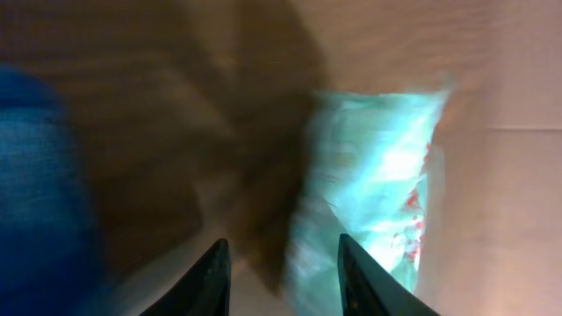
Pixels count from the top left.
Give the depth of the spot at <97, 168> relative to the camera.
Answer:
Roughly 8.2 cm.
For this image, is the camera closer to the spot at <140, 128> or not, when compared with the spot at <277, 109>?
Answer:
Yes
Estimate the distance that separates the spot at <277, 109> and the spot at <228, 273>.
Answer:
About 7.2 cm, straight-line.
